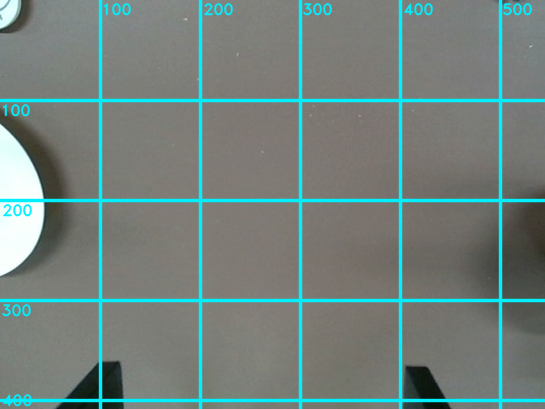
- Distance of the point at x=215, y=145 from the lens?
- The point at x=215, y=145 sits about 559 mm away.
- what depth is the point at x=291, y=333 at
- Depth: 633 mm.
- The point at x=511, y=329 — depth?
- That's 606 mm.
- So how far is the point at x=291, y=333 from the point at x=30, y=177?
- The distance is about 370 mm.
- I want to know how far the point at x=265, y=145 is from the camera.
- 555 mm, roughly.
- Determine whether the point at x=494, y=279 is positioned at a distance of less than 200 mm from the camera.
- no
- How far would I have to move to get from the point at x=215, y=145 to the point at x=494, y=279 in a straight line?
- My estimate is 383 mm.
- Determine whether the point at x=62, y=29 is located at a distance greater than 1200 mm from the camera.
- no
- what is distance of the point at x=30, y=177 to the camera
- It's roughly 560 mm from the lens.
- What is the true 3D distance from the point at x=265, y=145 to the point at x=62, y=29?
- Looks like 254 mm.
